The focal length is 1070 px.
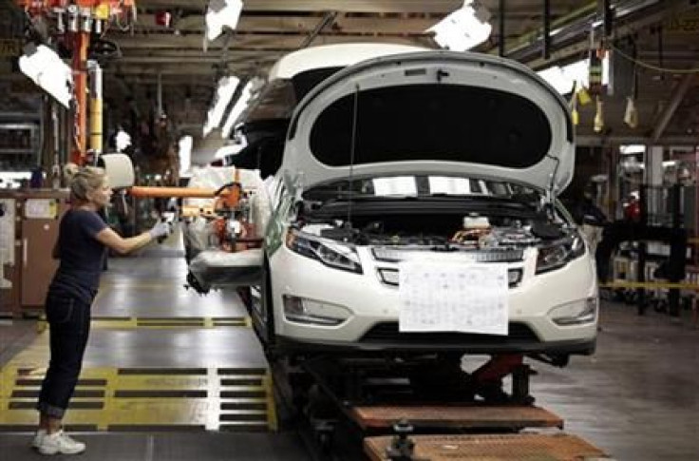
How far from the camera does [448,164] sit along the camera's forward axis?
20.8 feet

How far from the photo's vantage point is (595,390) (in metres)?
8.68

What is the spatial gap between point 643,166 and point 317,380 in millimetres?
14889

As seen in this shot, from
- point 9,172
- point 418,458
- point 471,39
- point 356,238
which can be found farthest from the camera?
point 9,172

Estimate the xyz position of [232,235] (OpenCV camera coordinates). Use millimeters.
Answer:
(-879, 36, 8000)

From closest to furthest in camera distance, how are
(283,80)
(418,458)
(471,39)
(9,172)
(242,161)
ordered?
(418,458) < (283,80) < (242,161) < (471,39) < (9,172)

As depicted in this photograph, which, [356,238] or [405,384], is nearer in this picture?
[356,238]

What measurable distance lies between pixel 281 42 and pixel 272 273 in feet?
34.0

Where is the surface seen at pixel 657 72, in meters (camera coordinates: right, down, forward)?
(4.53, -2.32, 15.71)

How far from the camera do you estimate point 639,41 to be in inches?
578

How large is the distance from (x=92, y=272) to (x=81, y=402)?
1.72 m

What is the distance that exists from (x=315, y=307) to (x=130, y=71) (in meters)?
15.7

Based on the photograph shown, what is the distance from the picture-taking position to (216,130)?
101 feet

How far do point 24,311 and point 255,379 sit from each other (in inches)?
210

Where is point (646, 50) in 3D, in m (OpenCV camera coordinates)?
(4.30, -2.60, 15.48)

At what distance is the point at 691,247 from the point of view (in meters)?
15.1

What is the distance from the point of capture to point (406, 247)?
5.48 m

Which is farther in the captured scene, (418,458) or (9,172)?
(9,172)

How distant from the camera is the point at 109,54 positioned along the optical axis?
1169cm

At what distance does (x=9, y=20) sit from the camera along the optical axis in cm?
1559

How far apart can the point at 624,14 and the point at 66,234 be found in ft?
20.0

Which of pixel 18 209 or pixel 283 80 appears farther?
pixel 18 209

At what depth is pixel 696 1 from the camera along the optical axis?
963 centimetres
